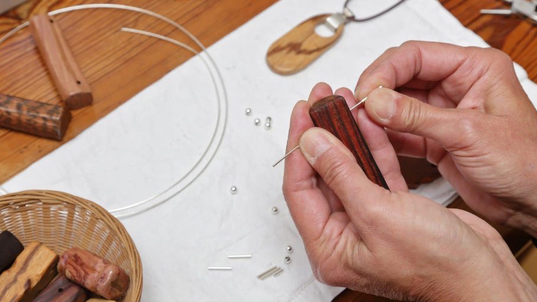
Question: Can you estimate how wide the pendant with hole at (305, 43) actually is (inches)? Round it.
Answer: Somewhere near 1 inch.

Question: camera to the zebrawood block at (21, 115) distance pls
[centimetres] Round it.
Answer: About 53 centimetres.

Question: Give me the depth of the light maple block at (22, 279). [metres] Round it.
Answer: It's roughly 0.47 metres from the lens.

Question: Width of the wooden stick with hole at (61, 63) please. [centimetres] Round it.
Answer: Approximately 2 centimetres.

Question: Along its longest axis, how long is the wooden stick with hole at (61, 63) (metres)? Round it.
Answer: 0.07 metres, roughly.

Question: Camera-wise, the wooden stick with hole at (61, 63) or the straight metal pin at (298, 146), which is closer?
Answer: The straight metal pin.

